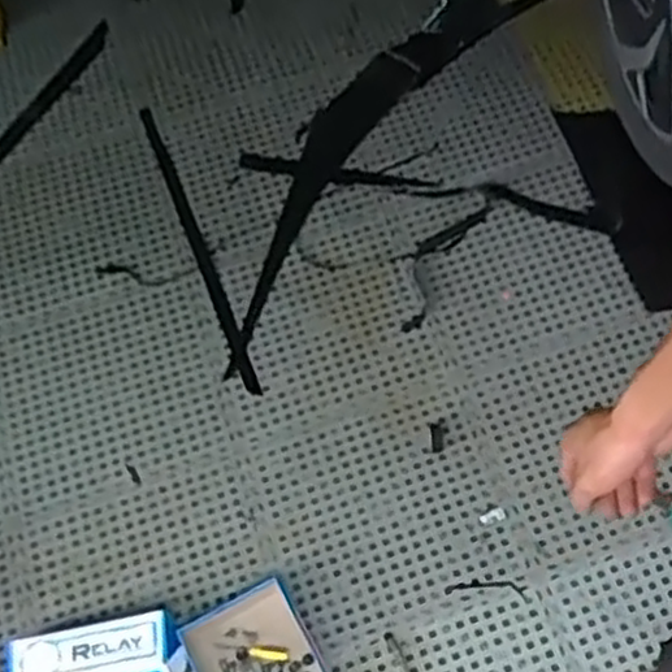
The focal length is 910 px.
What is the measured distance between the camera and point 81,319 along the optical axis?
1.754 meters

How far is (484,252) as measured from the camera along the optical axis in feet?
5.570

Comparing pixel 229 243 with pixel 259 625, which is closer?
pixel 259 625

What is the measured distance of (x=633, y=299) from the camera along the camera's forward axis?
158.7 centimetres

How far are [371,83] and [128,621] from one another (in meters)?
1.145

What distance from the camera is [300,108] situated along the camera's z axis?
1.966m

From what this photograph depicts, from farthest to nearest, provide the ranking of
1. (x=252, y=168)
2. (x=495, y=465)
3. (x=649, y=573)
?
(x=252, y=168), (x=495, y=465), (x=649, y=573)

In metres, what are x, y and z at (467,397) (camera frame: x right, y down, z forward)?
(0.225, 0.104, 1.543)

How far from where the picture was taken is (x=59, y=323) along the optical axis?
175.5cm

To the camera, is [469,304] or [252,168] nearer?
[469,304]

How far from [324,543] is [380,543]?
0.299ft

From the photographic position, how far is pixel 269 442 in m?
1.557

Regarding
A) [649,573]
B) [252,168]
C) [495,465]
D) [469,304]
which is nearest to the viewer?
[649,573]

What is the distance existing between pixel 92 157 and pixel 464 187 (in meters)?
0.745

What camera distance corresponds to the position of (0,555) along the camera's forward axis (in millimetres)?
1519

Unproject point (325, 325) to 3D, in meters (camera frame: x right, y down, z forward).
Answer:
(-0.015, -0.016, 1.669)

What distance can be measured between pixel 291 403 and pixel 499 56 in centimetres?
87.1

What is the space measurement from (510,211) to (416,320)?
11.55 inches

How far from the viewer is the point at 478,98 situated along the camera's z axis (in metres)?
1.892

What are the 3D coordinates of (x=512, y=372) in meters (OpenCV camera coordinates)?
(0.307, 0.062, 1.558)

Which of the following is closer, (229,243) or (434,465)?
(434,465)

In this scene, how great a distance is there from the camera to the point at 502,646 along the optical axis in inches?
51.58

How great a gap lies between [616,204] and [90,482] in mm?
1091
